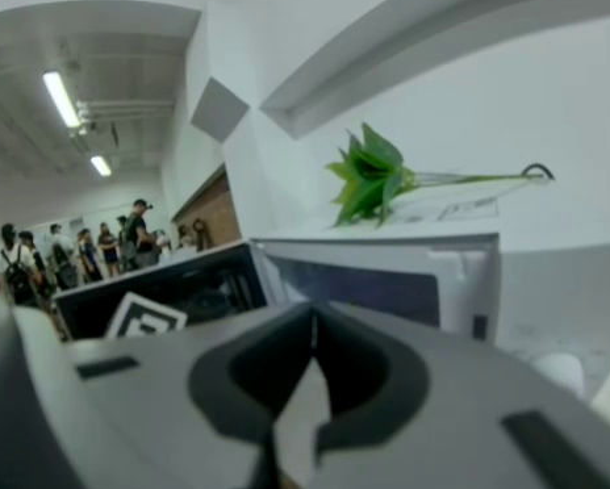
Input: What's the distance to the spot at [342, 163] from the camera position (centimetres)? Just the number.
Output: 25.3
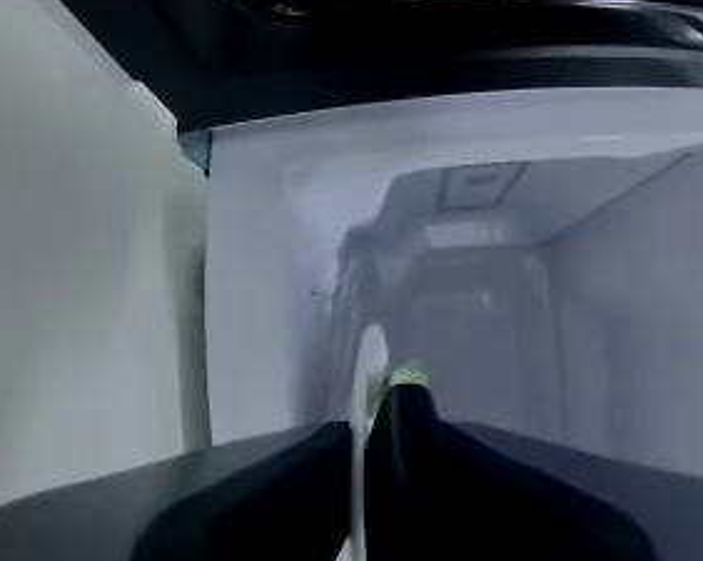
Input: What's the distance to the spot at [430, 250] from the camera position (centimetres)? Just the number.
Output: 36.6
